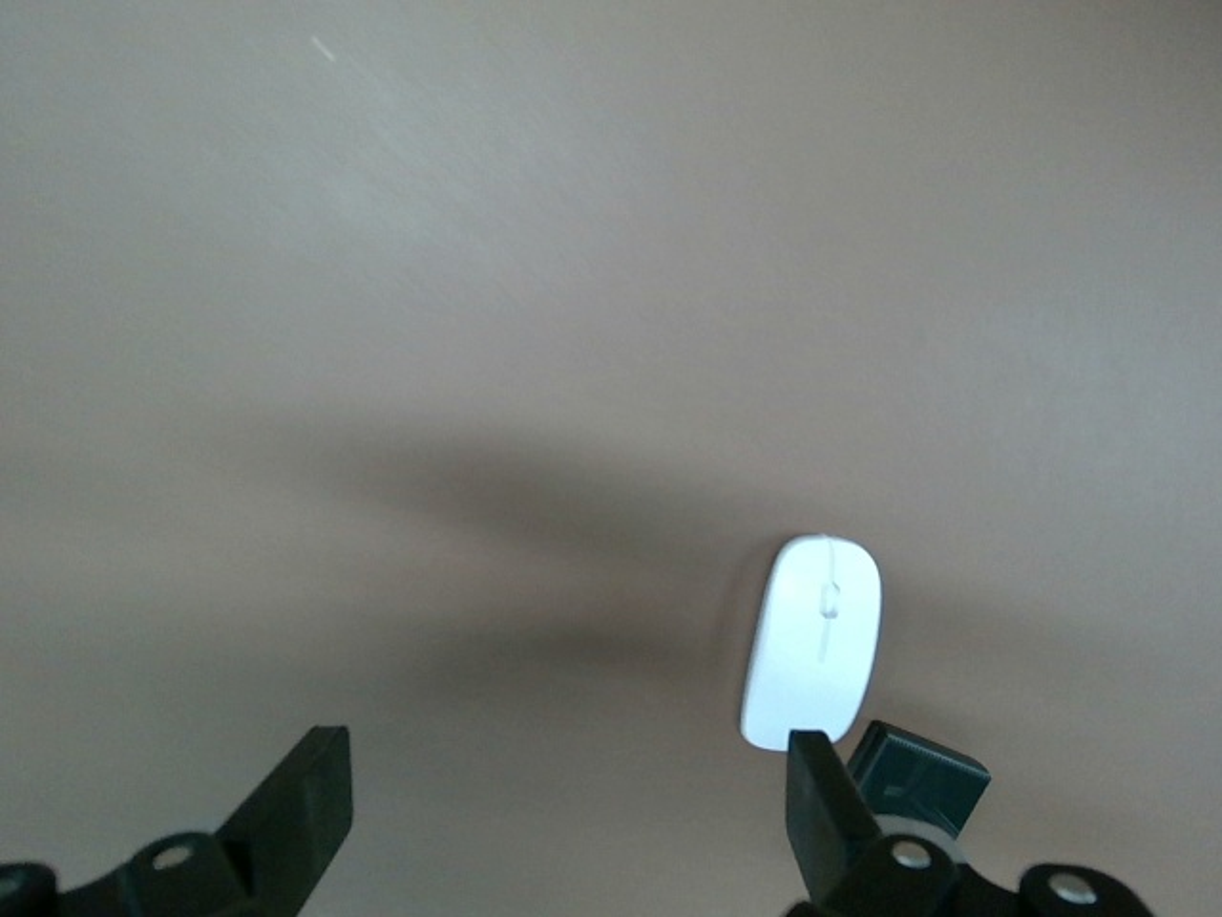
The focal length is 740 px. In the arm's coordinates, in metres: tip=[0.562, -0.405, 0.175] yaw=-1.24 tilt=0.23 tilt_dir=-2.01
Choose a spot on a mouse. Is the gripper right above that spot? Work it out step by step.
Mouse: pixel (821, 610)
Spot straight below the gripper: (528, 507)
Gap right in the image: about 0.135 m
Gap up in the image: about -0.054 m
Image right, in the arm's axes = (cos(yaw), sin(yaw)) = (cos(-1.24), sin(-1.24)) = (0.325, -0.946)
Image up, in the arm's axes = (-sin(yaw), cos(yaw)) = (0.946, 0.325)
Move = gap right * image right + gap up * image up = 0.135 * (0.325, -0.946) + (-0.054) * (0.946, 0.325) = (-0.007, -0.145) m
Goal = tip + move = (0.562, -0.405) + (-0.007, -0.145) = (0.555, -0.550) m
Distance to move = sqrt((-0.007)^2 + (-0.145)^2) = 0.145 m
Lined up (within 0.02 m)? 0.145 >= 0.02, so no
